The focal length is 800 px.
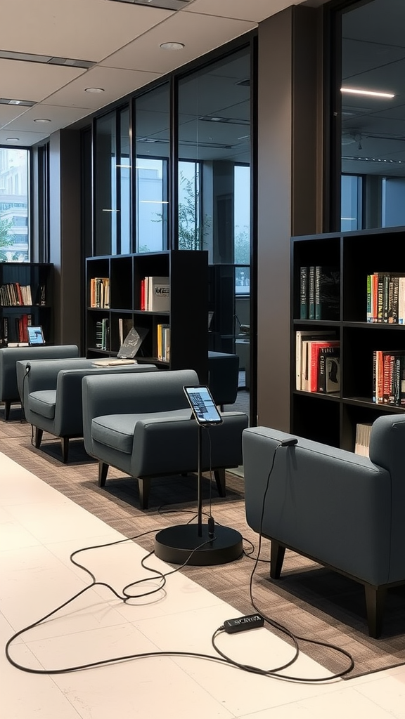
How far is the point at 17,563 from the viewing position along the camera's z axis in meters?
3.78

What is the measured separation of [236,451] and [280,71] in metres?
2.59

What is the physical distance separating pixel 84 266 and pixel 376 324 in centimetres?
618

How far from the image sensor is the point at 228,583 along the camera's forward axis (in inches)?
138

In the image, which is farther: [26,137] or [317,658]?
[26,137]

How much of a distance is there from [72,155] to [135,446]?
599 centimetres

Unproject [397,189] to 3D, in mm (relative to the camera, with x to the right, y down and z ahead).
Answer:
(1173, -1021, 4828)

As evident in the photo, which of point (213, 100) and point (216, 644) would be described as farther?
point (213, 100)

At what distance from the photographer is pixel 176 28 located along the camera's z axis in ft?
19.2

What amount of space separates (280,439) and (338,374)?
140 centimetres

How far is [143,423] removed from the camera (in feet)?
15.3

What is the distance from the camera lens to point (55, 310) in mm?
10070

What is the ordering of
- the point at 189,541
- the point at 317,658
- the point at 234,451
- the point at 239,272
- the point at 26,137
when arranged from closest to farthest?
the point at 317,658 → the point at 189,541 → the point at 234,451 → the point at 239,272 → the point at 26,137

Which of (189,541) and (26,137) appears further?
(26,137)

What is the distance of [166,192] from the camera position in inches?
294

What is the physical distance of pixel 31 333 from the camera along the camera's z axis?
30.2 feet

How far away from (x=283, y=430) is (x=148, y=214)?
3205 mm

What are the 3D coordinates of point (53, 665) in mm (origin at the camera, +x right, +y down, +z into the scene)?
(-510, 1045, 2740)

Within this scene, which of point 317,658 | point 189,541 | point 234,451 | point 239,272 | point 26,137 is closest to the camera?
point 317,658

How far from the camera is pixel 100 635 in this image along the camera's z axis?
9.82ft

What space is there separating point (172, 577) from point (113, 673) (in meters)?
0.92

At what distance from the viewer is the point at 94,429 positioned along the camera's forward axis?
5223 mm

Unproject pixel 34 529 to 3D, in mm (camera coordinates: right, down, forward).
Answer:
(-908, 919, 4332)
